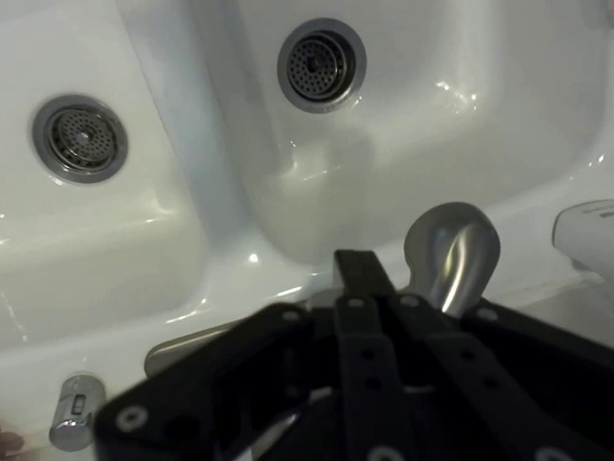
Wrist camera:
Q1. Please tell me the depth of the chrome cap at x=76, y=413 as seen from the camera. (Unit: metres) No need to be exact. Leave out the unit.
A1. 0.44

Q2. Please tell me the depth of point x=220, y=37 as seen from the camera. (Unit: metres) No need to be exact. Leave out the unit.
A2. 0.54

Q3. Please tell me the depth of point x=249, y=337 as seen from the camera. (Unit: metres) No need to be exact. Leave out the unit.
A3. 0.11

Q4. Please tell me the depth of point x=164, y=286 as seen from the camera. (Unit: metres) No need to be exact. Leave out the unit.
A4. 0.52

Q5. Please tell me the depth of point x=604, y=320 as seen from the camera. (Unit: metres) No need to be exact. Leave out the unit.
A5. 0.52

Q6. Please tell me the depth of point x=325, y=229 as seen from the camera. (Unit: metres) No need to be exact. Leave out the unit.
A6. 0.55

